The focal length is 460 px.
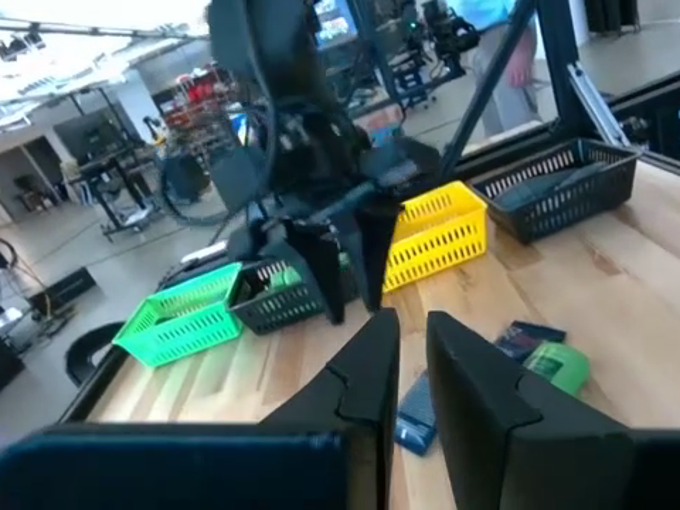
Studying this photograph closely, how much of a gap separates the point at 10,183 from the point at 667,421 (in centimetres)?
594.3

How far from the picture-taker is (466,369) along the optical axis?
0.244 feet

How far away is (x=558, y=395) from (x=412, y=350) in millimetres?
356

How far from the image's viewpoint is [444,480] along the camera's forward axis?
0.284m

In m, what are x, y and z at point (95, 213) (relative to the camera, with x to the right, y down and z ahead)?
(-2.812, -0.481, 5.511)

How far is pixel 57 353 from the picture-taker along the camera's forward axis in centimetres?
340.6

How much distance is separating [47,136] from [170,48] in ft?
5.152

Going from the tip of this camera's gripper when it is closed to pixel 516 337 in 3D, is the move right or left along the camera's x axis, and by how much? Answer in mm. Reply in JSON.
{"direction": "right", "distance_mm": 121}

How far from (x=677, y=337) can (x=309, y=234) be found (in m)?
0.277

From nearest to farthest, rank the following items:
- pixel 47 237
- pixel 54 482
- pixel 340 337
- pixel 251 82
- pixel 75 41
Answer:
pixel 54 482, pixel 251 82, pixel 340 337, pixel 75 41, pixel 47 237

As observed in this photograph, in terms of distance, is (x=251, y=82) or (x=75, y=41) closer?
(x=251, y=82)

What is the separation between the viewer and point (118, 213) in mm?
5550

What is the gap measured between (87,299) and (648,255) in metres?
4.581

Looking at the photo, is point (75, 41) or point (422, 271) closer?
point (422, 271)

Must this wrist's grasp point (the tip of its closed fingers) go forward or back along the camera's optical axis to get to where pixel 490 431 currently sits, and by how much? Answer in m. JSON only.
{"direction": "back", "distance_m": 0.044}

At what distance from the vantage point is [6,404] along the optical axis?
9.637ft

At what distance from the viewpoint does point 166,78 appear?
466.5 cm

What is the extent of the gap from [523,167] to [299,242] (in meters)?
0.340

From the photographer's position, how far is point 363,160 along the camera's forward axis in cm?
30.6

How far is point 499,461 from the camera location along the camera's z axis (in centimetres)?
6.1

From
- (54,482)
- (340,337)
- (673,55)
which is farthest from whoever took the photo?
(673,55)

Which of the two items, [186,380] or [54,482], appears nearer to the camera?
[54,482]

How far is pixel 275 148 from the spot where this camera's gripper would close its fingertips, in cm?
21.3

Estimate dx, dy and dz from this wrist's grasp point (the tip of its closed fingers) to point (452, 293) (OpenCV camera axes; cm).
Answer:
(9.8, 2.0, 35.6)

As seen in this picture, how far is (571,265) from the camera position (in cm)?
42.2

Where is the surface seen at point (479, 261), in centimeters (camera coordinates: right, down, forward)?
(15.5, 0.7, 49.9)

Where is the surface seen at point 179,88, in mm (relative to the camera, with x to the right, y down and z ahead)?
(-1581, -1648, 4672)
